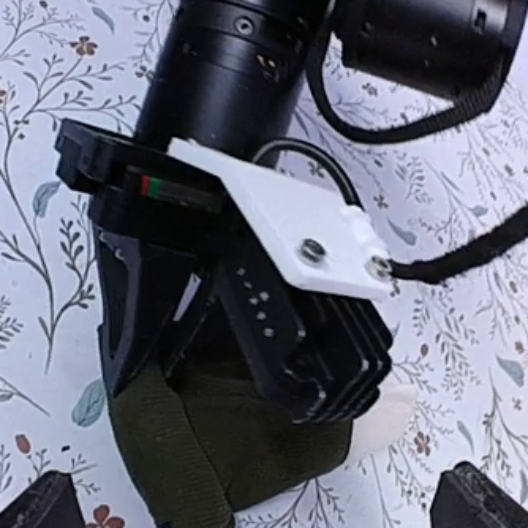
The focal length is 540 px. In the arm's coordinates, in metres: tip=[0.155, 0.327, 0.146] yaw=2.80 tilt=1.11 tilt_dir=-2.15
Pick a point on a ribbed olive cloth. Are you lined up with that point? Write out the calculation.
Ribbed olive cloth: at (169, 435)
Going straight down, the gripper lands at: (119, 525)
Gap right in the picture ≈ 0.012 m
Gap up in the picture ≈ 0.035 m
Picture right, in the arm's axes = (cos(yaw), sin(yaw)) = (cos(2.80), sin(2.80)) = (-0.942, 0.335)
Picture up, in the arm's axes = (-sin(yaw), cos(yaw)) = (-0.335, -0.942)
Move = gap right * picture right + gap up * picture up = 0.012 * (-0.942, 0.335) + 0.035 * (-0.335, -0.942) = (-0.023, -0.029) m
New position = tip + move = (0.155, 0.327) + (-0.023, -0.029) = (0.132, 0.298) m
Length of the move = sqrt((-0.023)^2 + (-0.029)^2) = 0.037 m
Lined up (within 0.02 m)? 0.037 >= 0.02, so no
